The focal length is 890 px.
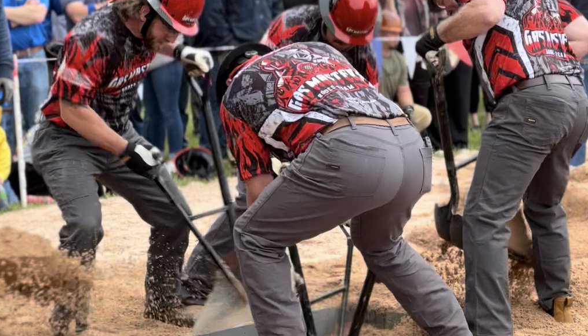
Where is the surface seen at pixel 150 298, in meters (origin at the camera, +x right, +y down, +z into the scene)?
(-0.85, 0.78, 5.30)

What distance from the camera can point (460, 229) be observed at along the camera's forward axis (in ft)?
16.4

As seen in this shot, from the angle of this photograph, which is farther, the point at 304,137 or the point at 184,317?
the point at 184,317

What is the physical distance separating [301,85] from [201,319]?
1868 mm

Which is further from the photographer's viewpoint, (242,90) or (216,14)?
(216,14)

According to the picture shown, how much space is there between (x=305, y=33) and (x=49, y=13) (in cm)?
457

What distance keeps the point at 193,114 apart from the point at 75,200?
6.64m

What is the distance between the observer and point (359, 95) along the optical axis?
3.76m

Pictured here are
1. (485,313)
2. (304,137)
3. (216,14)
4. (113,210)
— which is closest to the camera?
(304,137)

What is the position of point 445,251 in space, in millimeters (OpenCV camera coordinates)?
(957, 531, 5644)

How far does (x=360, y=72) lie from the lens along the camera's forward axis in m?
5.17

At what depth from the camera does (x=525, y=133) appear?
4.46 meters

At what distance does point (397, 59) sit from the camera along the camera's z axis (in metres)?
9.44

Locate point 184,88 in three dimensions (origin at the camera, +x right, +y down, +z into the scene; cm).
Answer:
(-126, -92, 1023)

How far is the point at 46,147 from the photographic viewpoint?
15.9 feet

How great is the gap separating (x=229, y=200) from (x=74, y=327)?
3.68 ft

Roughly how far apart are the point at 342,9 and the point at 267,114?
52.0 inches

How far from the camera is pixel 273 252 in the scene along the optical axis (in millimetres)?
3795

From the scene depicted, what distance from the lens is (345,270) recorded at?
5694 mm

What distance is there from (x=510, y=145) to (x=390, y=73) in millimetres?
4965

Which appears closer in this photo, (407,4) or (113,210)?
(113,210)

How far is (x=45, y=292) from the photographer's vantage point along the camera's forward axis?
4635 mm

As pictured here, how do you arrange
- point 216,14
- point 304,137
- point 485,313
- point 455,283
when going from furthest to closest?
point 216,14 → point 455,283 → point 485,313 → point 304,137
